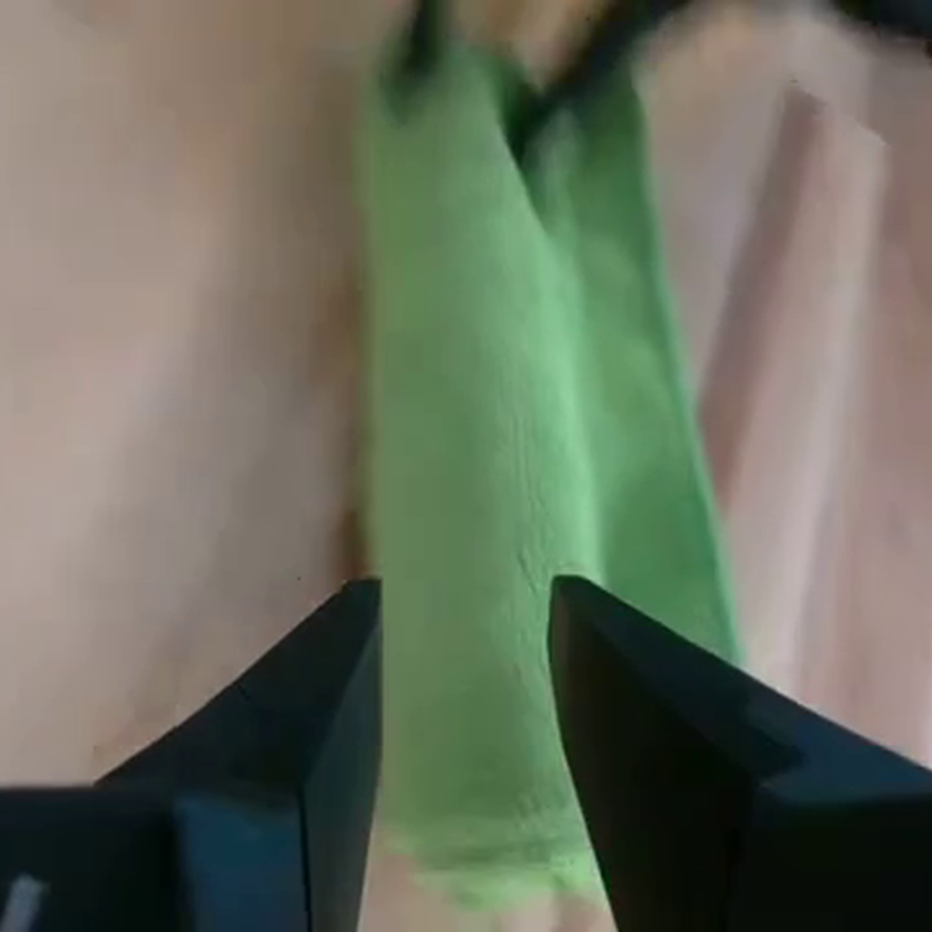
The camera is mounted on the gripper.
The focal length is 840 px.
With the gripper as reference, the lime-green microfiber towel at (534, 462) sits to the right.
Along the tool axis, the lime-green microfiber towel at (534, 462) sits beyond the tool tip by 6.2cm.
